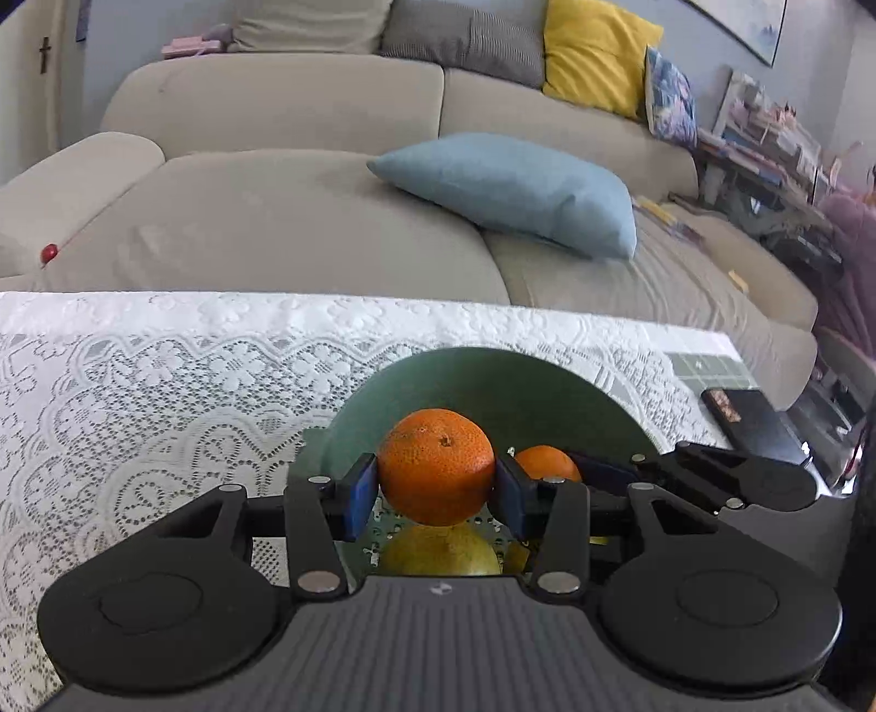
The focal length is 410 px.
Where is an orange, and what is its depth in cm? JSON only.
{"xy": [436, 460], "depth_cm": 13.6}
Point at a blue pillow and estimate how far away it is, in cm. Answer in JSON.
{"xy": [506, 184], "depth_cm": 58.0}
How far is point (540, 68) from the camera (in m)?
0.949
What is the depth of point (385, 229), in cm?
55.5
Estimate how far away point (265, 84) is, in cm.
79.8
